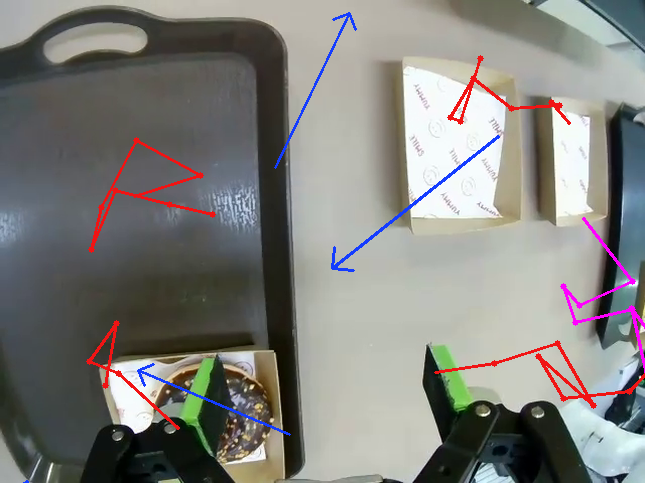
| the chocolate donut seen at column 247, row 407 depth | 26 cm. |
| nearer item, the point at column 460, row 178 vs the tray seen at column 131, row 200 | The tray seen at column 131, row 200. |
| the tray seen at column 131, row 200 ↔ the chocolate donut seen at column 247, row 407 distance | 18 cm. |
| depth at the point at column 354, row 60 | 27 cm. |
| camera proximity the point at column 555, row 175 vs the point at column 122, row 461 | The point at column 122, row 461. |
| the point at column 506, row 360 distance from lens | 39 cm. |
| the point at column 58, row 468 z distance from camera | 24 cm. |
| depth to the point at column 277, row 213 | 26 cm. |
